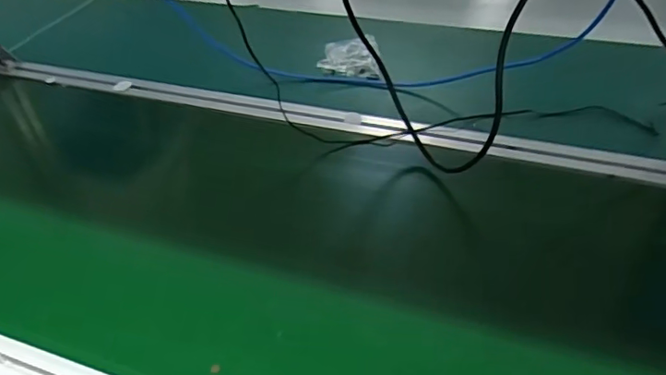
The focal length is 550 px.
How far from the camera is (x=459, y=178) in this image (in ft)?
2.469

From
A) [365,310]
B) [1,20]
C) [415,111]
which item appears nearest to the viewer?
[365,310]

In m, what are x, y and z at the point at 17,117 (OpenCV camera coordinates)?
(-0.604, -0.133, 1.051)

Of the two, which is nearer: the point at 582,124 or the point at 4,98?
the point at 582,124

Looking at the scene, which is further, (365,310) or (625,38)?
(625,38)

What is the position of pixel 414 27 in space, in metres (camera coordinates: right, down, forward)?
(0.129, -0.252, 0.863)

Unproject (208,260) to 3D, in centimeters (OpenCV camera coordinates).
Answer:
(-16.0, 9.4, 70.0)

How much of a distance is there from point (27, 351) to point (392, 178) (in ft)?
1.490

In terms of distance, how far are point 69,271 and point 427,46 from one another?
0.606m

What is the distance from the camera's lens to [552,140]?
74.1 centimetres

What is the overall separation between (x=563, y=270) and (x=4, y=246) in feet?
2.444

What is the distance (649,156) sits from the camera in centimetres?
69.3

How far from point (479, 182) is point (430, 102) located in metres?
0.133

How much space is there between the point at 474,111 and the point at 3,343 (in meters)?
0.620

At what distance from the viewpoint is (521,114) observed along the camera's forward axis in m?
0.743

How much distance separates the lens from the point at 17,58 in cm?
99.4

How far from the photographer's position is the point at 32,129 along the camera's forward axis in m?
1.094

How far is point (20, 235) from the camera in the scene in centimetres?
79.3

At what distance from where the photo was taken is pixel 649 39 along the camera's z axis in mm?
601

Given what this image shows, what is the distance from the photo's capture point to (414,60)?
881 millimetres

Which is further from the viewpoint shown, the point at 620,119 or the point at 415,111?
the point at 415,111

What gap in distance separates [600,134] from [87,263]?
686mm

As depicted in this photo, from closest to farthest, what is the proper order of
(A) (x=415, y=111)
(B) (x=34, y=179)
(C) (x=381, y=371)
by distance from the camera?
(C) (x=381, y=371) < (A) (x=415, y=111) < (B) (x=34, y=179)
